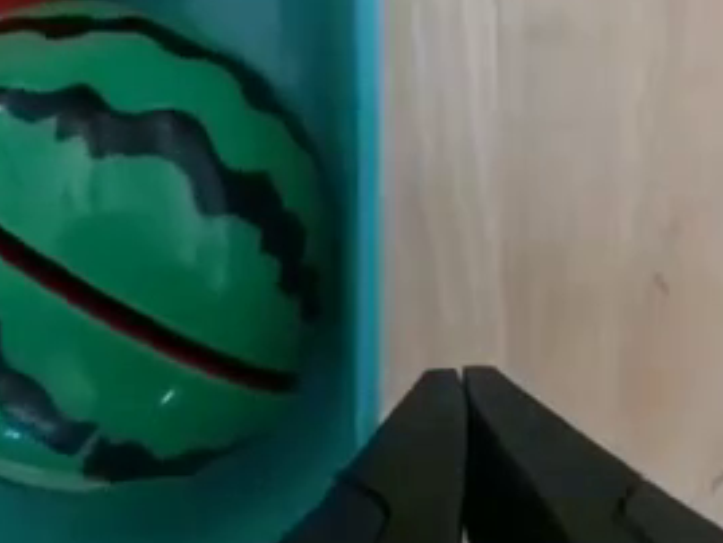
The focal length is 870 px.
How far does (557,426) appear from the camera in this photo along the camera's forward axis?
0.086 metres

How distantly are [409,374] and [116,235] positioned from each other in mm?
63

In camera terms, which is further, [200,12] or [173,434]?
[200,12]

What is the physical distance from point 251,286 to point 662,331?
0.248ft

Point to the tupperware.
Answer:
[364,87]

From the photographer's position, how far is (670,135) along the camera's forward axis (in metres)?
0.144

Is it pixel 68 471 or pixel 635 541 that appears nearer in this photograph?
pixel 635 541

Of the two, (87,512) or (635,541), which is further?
(87,512)

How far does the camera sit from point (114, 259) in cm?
10.3

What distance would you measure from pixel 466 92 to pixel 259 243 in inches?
2.11

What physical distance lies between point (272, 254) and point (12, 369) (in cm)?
3.4

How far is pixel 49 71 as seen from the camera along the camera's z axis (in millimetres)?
105

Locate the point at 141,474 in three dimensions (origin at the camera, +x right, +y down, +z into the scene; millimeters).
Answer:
(-29, 26, 113)

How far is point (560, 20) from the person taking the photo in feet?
0.470

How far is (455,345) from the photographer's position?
14.8 cm

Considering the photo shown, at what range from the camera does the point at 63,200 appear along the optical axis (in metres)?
0.103

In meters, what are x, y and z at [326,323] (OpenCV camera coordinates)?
(-0.005, 0.007, 0.122)

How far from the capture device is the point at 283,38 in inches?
5.50
